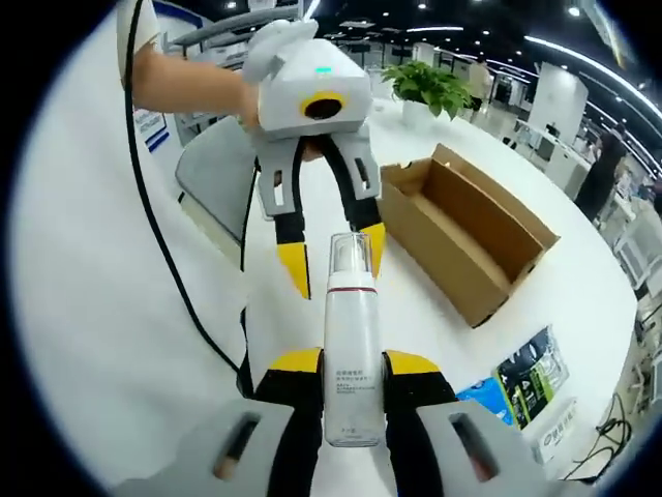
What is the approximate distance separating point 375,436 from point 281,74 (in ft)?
0.59

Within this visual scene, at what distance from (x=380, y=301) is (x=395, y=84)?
0.87 meters

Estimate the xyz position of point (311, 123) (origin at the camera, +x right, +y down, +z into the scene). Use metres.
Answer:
(-0.024, -0.084, 0.122)

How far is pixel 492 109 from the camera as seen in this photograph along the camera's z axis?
11.524ft

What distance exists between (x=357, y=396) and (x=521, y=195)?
730 mm

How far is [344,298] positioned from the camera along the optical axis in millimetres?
109

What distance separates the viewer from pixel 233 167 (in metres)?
0.49

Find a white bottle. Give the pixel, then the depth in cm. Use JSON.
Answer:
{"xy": [351, 342], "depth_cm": 9.6}

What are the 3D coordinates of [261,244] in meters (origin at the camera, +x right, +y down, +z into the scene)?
(-0.154, -0.015, 0.361)

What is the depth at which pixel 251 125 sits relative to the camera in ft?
0.46

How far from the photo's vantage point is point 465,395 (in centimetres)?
16.9

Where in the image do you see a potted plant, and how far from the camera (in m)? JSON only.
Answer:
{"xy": [434, 88], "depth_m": 0.589}

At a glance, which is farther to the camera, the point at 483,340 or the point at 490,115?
the point at 490,115

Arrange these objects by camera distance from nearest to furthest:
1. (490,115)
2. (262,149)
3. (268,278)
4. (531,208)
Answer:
(262,149)
(268,278)
(531,208)
(490,115)

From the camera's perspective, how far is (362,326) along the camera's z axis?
0.10 m

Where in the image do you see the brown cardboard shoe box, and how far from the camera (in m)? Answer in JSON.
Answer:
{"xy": [467, 228], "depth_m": 0.384}

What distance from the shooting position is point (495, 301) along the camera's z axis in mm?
212

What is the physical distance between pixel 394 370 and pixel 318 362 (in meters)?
0.03

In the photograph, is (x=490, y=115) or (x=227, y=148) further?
(x=490, y=115)

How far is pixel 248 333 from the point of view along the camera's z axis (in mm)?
259
